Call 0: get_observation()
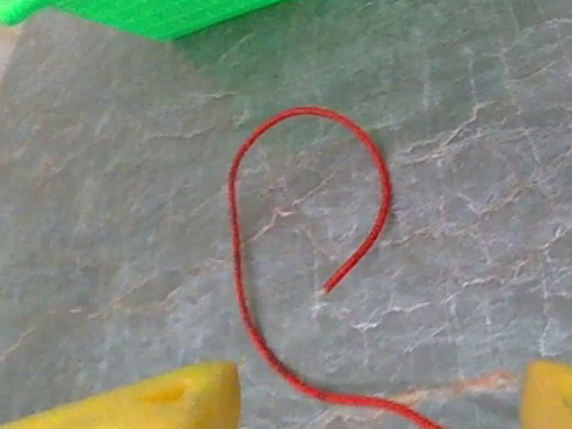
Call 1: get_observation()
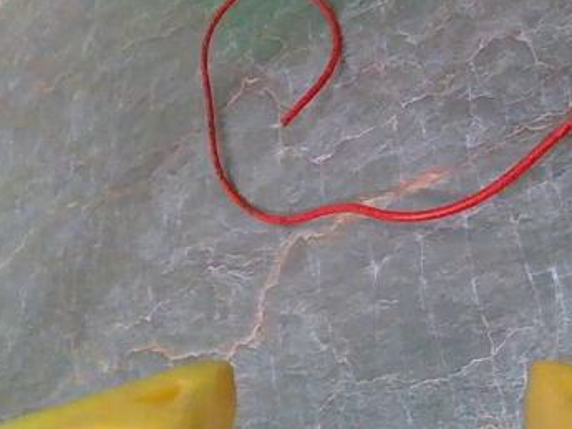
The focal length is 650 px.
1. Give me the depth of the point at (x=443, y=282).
~0.207 m
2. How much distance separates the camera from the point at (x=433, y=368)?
~0.203 m
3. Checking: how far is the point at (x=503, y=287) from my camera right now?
~0.191 m
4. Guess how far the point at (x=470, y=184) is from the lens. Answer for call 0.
~0.225 m
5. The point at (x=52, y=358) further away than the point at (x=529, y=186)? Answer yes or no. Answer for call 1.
Yes
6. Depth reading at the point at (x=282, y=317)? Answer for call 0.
~0.275 m
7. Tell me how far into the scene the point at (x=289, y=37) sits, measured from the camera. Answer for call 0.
~0.331 m
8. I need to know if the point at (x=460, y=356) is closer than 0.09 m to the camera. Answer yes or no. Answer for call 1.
No
